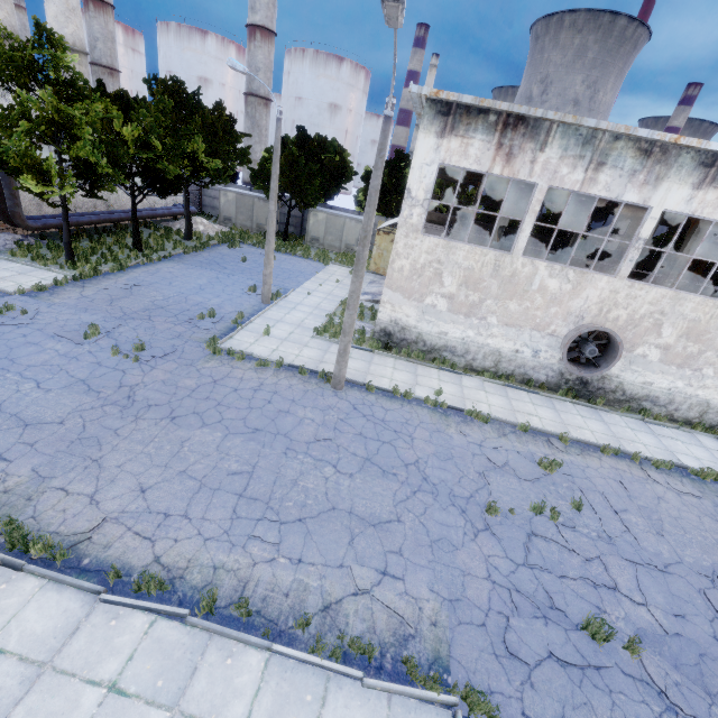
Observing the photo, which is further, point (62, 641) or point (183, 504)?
point (183, 504)

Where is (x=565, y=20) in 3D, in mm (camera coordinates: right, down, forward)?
(42558, -69545, 73812)

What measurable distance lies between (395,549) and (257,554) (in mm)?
2946

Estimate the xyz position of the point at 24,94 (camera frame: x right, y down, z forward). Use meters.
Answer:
(-14.25, -11.24, 15.27)

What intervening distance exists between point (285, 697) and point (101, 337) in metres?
12.8

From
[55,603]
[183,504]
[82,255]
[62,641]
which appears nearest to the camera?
[62,641]

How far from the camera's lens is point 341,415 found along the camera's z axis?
38.9ft

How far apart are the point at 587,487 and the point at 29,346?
18.6 metres

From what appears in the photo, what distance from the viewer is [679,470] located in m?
12.7

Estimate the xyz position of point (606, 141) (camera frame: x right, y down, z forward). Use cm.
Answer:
(851, -747, 1235)

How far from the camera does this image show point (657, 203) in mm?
12820

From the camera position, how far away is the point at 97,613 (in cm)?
589

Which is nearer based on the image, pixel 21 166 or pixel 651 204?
pixel 651 204

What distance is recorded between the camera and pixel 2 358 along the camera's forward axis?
1119cm

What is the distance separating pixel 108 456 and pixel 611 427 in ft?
56.9

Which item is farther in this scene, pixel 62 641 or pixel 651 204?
pixel 651 204

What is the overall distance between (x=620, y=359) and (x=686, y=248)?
5.77 m

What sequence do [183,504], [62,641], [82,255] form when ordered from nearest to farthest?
1. [62,641]
2. [183,504]
3. [82,255]

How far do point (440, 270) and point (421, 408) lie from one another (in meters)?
6.01

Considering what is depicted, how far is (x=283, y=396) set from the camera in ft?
40.0

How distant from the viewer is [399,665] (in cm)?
603

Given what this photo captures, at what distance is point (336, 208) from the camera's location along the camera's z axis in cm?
3666

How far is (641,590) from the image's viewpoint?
8.12m
